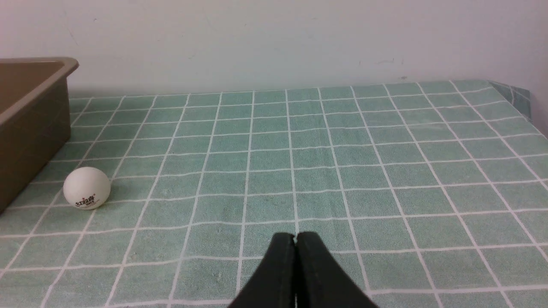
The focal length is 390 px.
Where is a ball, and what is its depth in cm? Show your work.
Pixel: (87, 188)
Edges: (82, 209), (91, 167)
Apparent size = sqrt((91 - 82)^2 + (209 - 167)^2) = 43 px
Real size: about 3.9 cm
Distance from the camera = focal length * real size / apparent size = 390 * 3.9 / 43 = 35.4 cm
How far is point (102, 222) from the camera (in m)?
0.352
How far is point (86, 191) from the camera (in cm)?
34.9
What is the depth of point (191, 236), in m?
0.332
